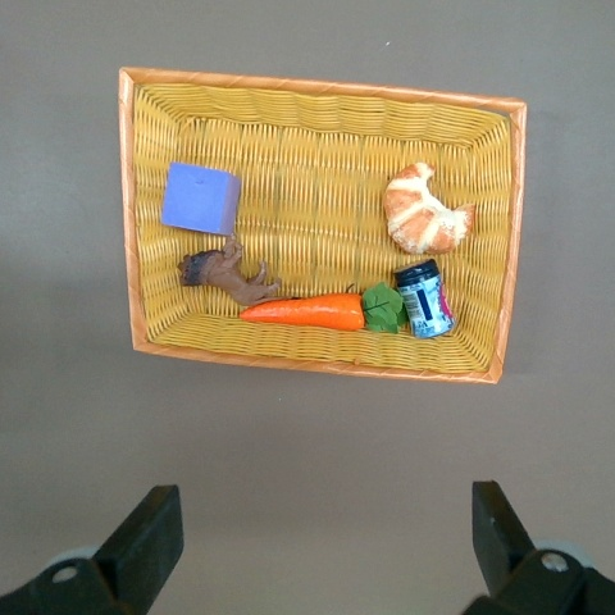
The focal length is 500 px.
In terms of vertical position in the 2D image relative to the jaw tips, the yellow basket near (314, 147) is further up.
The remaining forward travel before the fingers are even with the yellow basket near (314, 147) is 39.5 centimeters.
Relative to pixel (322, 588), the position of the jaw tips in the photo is higher.
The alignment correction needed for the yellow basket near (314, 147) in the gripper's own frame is 3.7 centimeters left and 19.0 centimeters up.
